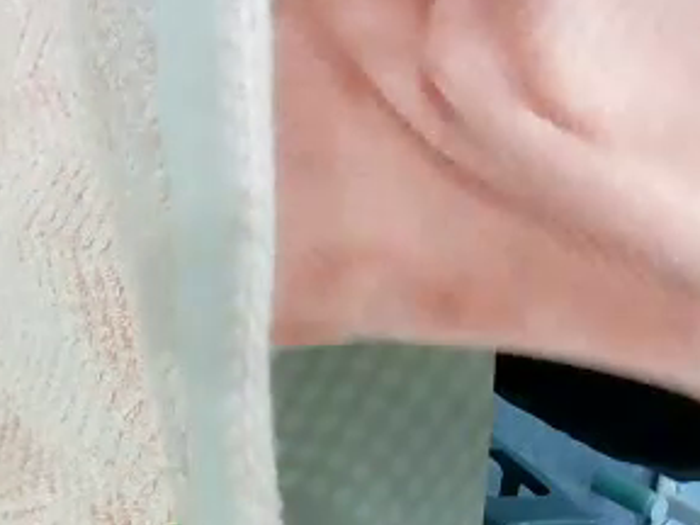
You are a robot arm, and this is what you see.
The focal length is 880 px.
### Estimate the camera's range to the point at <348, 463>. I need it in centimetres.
54.0 cm.

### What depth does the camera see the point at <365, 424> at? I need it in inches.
21.3 in.

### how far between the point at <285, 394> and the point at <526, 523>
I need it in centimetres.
86.0 cm.

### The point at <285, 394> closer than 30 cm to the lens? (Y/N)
N.

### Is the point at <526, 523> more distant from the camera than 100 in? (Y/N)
N.

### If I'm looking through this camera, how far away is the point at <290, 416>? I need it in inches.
20.4 in.

